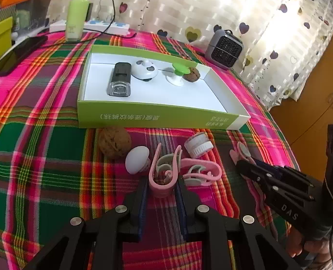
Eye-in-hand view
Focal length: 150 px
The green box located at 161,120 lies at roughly 15.9 centimeters from the camera.
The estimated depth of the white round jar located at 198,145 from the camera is 15.0 centimeters.
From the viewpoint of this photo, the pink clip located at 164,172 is 12.0 centimeters away.
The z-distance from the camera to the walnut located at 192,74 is 26.0 centimeters.
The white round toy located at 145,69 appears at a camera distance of 21.2 centimeters.
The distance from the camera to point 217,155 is 18.2 centimeters.
